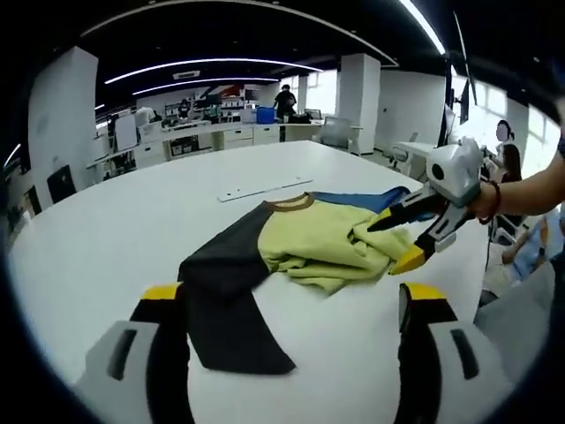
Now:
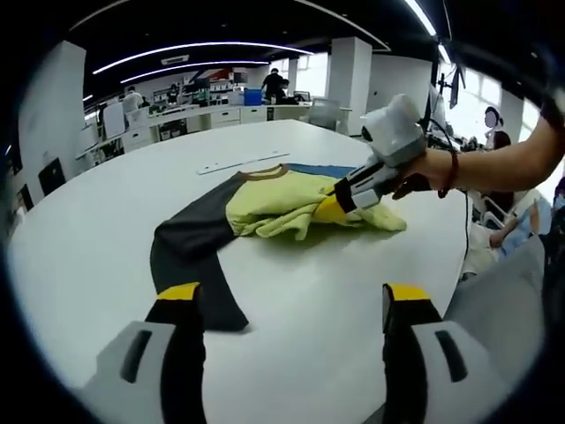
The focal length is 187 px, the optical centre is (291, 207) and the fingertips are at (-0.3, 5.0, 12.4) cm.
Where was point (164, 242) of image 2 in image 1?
[192, 280]
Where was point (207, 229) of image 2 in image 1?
[239, 266]
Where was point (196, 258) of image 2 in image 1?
[230, 298]
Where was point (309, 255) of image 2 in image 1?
[346, 294]
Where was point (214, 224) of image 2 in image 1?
[246, 261]
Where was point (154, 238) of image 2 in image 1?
[179, 273]
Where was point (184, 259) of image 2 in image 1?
[217, 299]
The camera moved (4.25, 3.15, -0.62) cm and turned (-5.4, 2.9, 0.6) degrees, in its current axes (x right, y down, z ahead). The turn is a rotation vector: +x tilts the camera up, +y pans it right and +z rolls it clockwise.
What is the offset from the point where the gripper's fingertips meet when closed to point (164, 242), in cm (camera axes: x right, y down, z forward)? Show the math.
Match in image 1: (192, 280)
Lens distortion: too large to triangulate
Estimated depth ≈ 23.9 cm
Right of the camera ≈ -19.8 cm
Down from the camera ≈ 5.5 cm
From the fingertips = (right, down, depth) − fingertips = (-19.8, 5.5, 23.9) − (-0.3, 5.0, 12.4) = (-19.5, 0.5, 11.5) cm
If I closed now, would that point be between the fingertips? no
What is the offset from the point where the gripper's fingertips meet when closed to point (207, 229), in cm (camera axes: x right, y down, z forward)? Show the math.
Match in image 1: (239, 266)
Lens distortion: too large to triangulate
Estimated depth ≈ 26.8 cm
Right of the camera ≈ -13.1 cm
Down from the camera ≈ 3.4 cm
From the fingertips = (right, down, depth) − fingertips = (-13.1, 3.4, 26.8) − (-0.3, 5.0, 12.4) = (-12.8, -1.6, 14.4) cm
If I closed now, would that point be between the fingertips? no
